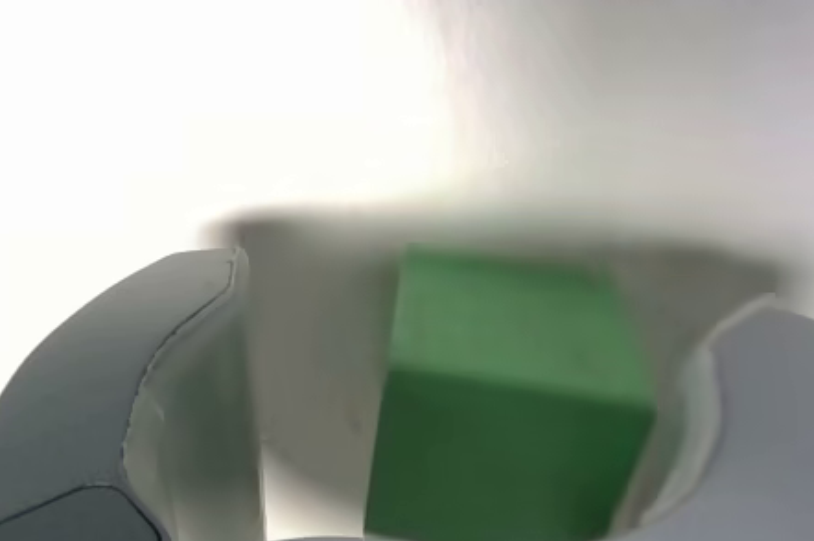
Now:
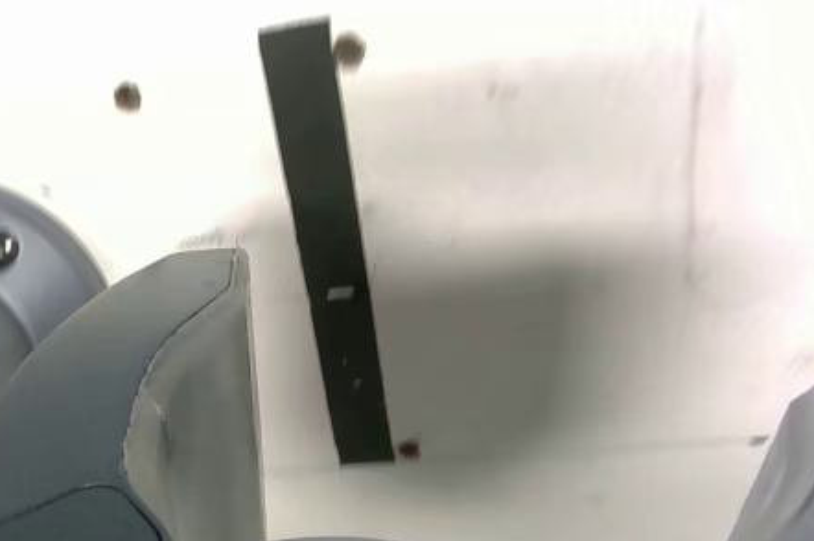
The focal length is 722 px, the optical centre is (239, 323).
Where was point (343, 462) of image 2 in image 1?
out of view
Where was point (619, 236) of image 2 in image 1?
out of view
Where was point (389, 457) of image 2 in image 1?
out of view
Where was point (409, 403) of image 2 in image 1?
out of view
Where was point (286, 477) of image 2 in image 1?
out of view
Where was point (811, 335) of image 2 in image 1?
out of view
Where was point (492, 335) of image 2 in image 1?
out of view
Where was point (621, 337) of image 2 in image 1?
out of view
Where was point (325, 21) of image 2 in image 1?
out of view
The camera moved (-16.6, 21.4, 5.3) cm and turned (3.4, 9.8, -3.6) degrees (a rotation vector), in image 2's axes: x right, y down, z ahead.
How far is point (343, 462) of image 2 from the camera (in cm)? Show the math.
Same point in image 1: out of view, so can't triangulate
Depth ≈ 25.8 cm
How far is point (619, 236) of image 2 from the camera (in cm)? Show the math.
Same point in image 1: out of view, so can't triangulate
Depth ≈ 20.7 cm
